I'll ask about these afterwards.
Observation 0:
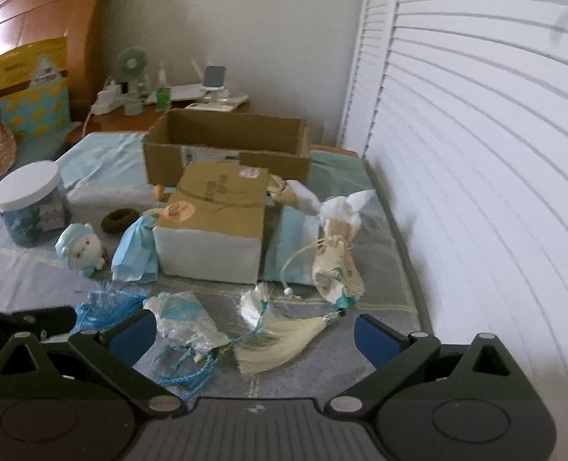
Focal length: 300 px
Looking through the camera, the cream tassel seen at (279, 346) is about 23.5 cm away.
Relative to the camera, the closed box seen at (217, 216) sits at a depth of 26.8 cm.
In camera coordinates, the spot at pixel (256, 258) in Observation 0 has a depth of 26.8 cm.
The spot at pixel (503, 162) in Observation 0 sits 20.3 cm from the camera.
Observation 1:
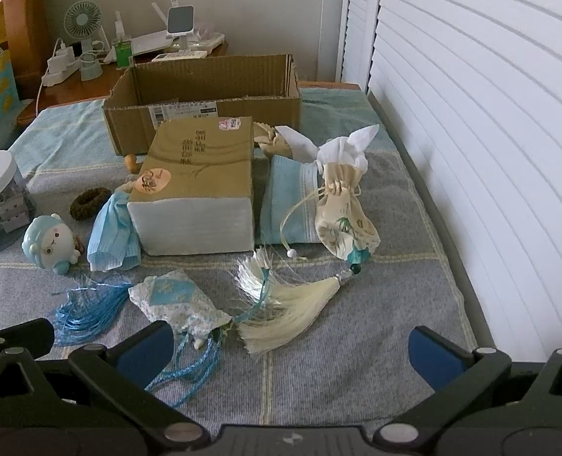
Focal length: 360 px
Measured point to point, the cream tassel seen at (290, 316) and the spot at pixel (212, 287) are 6.7 cm apart.
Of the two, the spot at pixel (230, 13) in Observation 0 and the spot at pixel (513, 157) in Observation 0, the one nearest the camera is the spot at pixel (513, 157) in Observation 0.
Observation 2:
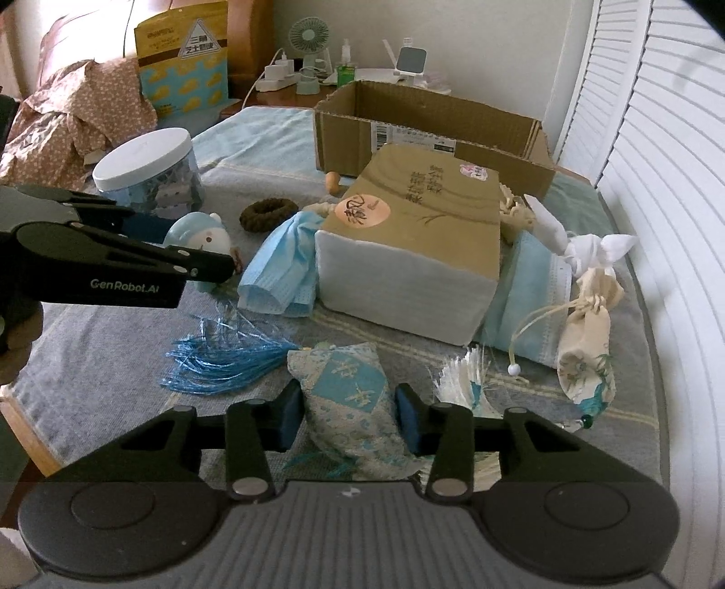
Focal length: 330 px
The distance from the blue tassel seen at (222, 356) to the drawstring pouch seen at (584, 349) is 19.7 cm.
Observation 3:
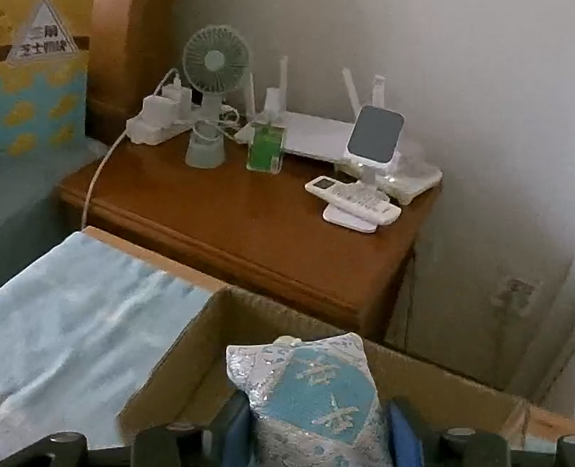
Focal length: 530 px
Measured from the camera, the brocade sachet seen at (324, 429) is 11.7 cm away.
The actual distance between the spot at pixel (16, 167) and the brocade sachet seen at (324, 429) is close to 81.9 cm.
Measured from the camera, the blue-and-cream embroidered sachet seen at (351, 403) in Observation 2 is 12.6 cm away.
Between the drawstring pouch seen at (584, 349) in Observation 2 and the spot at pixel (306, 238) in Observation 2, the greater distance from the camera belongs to the spot at pixel (306, 238) in Observation 2.
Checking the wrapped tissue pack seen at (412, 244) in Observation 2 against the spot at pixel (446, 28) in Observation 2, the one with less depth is the wrapped tissue pack seen at (412, 244) in Observation 2.
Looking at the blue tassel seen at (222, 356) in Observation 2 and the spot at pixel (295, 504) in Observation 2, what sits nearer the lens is the spot at pixel (295, 504) in Observation 2.
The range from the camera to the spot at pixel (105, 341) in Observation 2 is 19.1 cm.
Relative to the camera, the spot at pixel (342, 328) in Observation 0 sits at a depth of 26.2 cm.
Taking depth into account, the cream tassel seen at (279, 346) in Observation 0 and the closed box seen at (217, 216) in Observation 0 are 12.3 cm apart.
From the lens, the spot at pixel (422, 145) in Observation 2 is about 26.2 cm away.
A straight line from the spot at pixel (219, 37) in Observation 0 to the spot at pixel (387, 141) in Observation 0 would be 75.0 cm long.
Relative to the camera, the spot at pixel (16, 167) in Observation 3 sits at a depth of 78.3 cm.
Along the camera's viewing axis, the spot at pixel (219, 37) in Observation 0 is 88.4 cm out.
